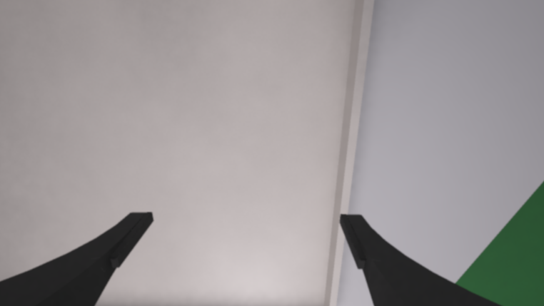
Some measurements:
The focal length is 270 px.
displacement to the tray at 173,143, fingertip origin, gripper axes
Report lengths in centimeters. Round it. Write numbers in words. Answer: Four centimetres left, then two centimetres up, then five centimetres forward
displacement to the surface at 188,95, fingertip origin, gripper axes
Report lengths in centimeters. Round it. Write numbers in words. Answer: Three centimetres left, then four centimetres up, then five centimetres forward
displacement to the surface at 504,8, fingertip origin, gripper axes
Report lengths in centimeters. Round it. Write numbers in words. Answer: Twelve centimetres right, then eight centimetres up, then five centimetres forward
